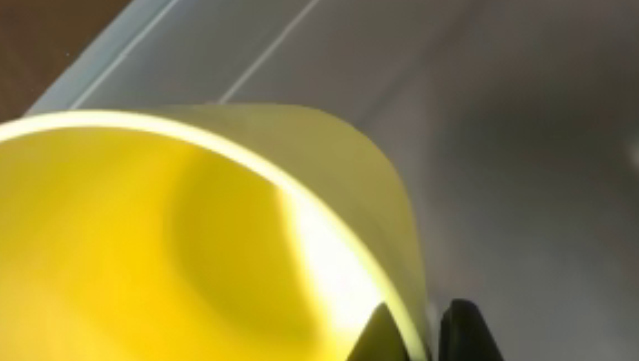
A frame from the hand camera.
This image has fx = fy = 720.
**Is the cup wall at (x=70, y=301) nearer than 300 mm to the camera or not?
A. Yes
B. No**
A

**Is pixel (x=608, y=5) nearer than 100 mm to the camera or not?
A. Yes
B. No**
B

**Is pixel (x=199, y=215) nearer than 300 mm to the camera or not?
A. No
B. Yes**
B

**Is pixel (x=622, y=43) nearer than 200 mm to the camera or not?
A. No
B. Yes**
A

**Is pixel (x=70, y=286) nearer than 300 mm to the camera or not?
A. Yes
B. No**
A

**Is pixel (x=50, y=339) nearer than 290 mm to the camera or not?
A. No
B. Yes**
B

